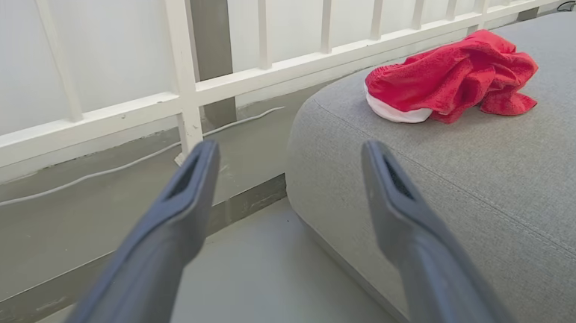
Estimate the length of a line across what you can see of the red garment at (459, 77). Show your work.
Actual span ≈ 20.6 cm
Endpoints: (368, 89), (537, 67)
Span in the image = sqrt((537 - 368)^2 + (89 - 67)^2) = 170 px
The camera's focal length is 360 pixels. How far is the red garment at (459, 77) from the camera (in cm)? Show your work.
Distance from the camera = focal length * actual span / span in the image = 360 * 20.6 / 170 = 43.6 cm
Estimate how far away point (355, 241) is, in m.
0.53
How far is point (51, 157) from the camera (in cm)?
83.9
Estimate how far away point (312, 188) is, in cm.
58.9
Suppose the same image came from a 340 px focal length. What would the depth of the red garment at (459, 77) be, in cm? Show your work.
Distance from the camera = focal length * actual span / span in the image = 340 * 20.6 / 170 = 41.2 cm
